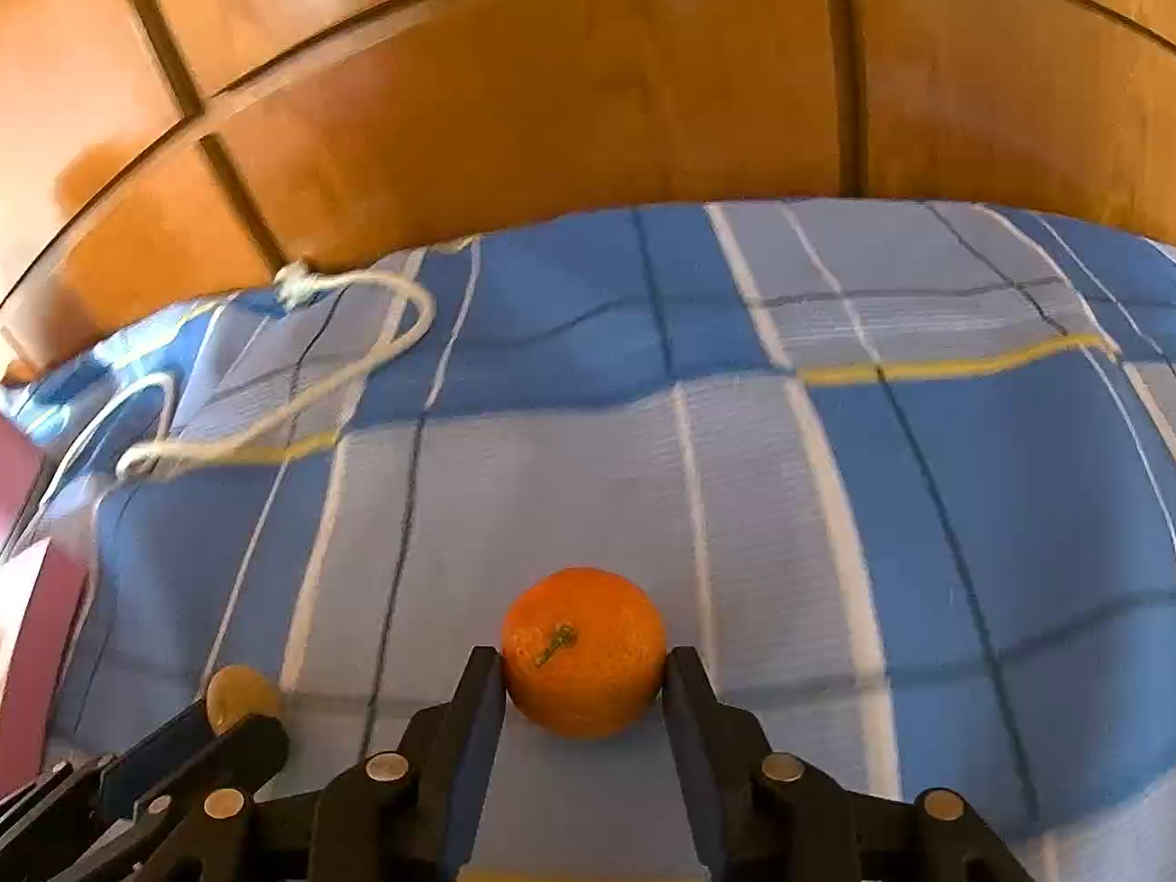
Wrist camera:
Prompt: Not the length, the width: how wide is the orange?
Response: 3.5 centimeters

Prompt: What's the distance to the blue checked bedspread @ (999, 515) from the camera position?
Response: 13.1 centimeters

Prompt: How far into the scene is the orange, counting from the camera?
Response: 11.0 centimeters

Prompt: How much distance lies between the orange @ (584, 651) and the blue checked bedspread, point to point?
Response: 12.8 centimeters

